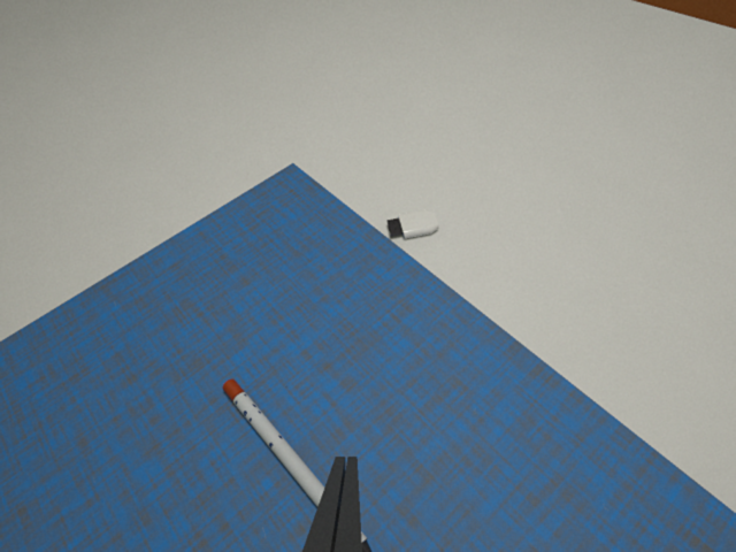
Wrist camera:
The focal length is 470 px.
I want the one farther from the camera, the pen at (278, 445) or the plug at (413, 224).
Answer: Probably the plug.
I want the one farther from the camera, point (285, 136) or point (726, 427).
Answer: Probably point (285, 136).
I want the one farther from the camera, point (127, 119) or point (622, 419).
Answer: Probably point (127, 119).
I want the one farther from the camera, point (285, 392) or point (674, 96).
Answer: Probably point (674, 96).
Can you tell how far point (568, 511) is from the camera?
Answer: Maybe 22.7 centimeters.
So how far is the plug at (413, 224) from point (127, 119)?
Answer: It's about 31.4 centimeters.
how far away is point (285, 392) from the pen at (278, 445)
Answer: Best guess: 3.4 centimeters.
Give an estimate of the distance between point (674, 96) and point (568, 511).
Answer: About 36.3 centimeters apart.
